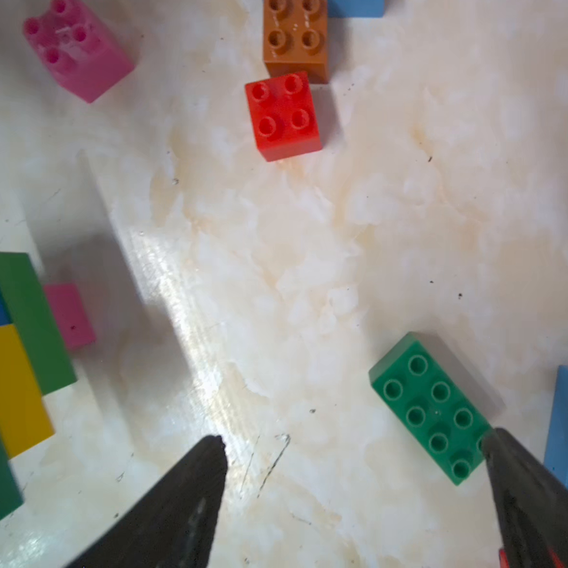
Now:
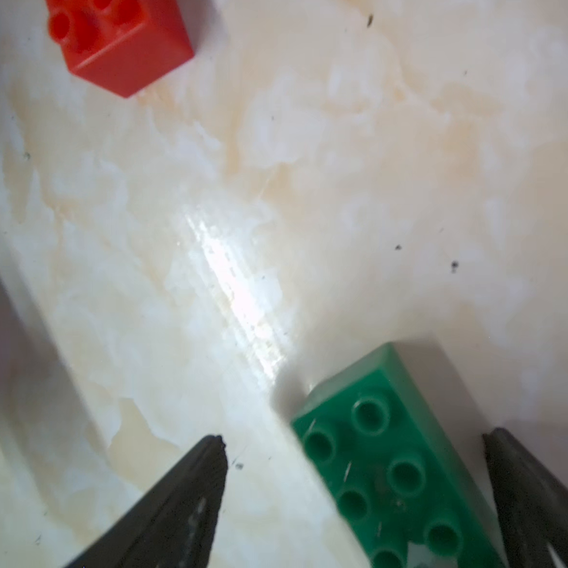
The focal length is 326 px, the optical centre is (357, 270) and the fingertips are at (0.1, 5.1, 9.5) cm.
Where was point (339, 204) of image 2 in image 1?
[400, 253]
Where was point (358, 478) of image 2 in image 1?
[411, 403]
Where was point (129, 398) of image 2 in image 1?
[232, 362]
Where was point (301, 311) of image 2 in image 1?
[370, 312]
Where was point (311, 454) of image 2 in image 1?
[386, 395]
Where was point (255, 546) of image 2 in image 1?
[315, 466]
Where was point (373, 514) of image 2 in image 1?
[426, 418]
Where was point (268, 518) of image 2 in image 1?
[328, 445]
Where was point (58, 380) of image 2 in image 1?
[169, 347]
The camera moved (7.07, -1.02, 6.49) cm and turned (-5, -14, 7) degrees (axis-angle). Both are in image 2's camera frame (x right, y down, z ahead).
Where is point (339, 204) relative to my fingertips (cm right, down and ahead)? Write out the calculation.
Same point in image 1: (400, 253)
Lens distortion: small
With the camera's turn undone = (400, 253) rotated by (5, 14, -7) degrees = (482, 211)
Disparity in x = 482 - 339 = 143 px
Pixels from centre = 482 - 357 = 125 px
Depth = (focal length × move right - pixels from centre × move ahead) / disparity = (326 × 7.07 - 125 × 6.49) / 143 = (2304.82 - 811.25) / 143 = 1493.57 / 143 = 10.4 cm
Right of the camera = (x - centre x) × depth / focal length = (339 - 357) × 10.4 / 326 = -0.6 cm
Down from the camera = (y - centre y) × depth / focal length = (204 - 270) × 10.4 / 326 = -2.1 cm
Offset = (right, down, depth) - fingertips = (-0.6, -2.1, 10.4) - (0.1, 5.1, 9.5) = (-0.7, -7.2, 0.9) cm
Between the fingers? no
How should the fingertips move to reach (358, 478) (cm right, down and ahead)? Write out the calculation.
Same point in image 1: (411, 403)
Lens distortion: small
With the camera's turn undone = (411, 403) rotated by (5, 14, -7) degrees = (510, 367)
Disparity in x = 510 - 358 = 152 px
Pixels from centre = 510 - 357 = 153 px
Depth = (focal length × move right - pixels from centre × move ahead) / disparity = (326 × 7.07 - 153 × 6.49) / 152 = (2304.82 - 992.97) / 152 = 1311.85 / 152 = 8.6 cm
Right of the camera ≈ 0.0 cm
Down from the camera ≈ 5.1 cm
Offset = (right, down, depth) - fingertips = (0.0, 5.1, 8.6) - (0.1, 5.1, 9.5) = (-0.1, 0.0, -0.9) cm
Between the fingers? yes
